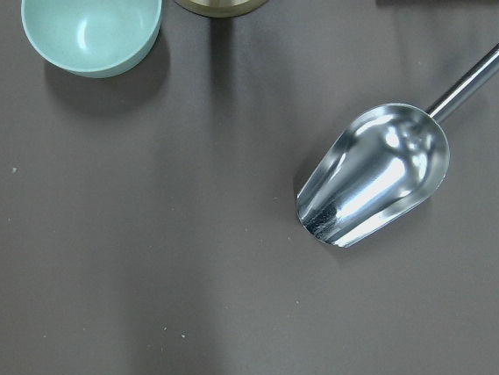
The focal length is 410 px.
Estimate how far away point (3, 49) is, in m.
0.44
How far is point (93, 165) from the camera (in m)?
0.42
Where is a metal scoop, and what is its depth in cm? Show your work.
Pixel: (388, 162)
Endpoints: (386, 104), (436, 188)
Apparent size = √((436 − 386)² + (188 − 104)²) = 98 px
Actual size ≈ 9.0 cm
Depth = focal length × actual size ÷ apparent size = 410 × 9.0 ÷ 98 = 37.7 cm
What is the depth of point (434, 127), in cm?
36.4
